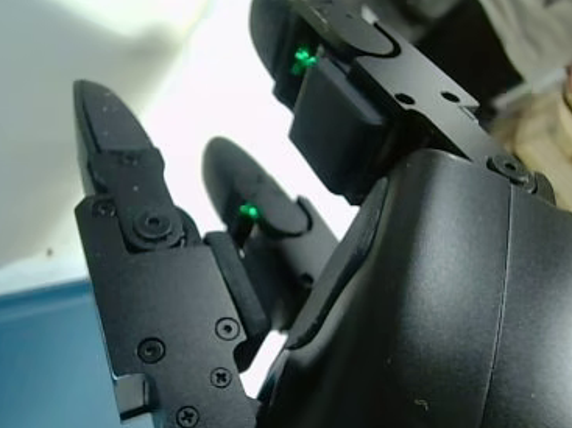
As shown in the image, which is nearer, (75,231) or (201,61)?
(75,231)

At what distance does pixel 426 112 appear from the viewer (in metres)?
0.097

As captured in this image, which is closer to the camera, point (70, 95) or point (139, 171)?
point (139, 171)

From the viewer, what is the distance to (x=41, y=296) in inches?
9.38

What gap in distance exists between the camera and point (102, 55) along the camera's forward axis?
0.461 feet

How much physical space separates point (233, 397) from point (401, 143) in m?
0.061

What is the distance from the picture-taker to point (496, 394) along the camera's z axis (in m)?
0.057

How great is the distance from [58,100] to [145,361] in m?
0.113

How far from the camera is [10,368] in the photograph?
0.214 meters

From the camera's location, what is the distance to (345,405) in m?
0.056

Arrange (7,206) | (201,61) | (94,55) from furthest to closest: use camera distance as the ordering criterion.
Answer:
(201,61) > (7,206) > (94,55)

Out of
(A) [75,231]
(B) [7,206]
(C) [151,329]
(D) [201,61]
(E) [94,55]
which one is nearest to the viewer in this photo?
(C) [151,329]

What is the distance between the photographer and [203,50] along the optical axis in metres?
0.452

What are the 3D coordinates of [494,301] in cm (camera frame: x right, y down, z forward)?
(2.9, 1.2, 6.4)

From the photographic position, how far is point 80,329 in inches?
9.63

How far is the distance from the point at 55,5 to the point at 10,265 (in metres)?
0.158

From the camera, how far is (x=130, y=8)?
14.2cm

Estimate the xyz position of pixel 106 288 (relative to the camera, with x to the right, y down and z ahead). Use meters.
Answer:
(-0.030, 0.012, 0.076)

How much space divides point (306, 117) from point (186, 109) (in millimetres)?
308

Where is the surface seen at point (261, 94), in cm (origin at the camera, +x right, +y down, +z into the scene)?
(-2.5, -11.9, 48.3)

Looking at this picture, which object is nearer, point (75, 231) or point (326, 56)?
point (326, 56)

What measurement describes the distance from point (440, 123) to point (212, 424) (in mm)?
70
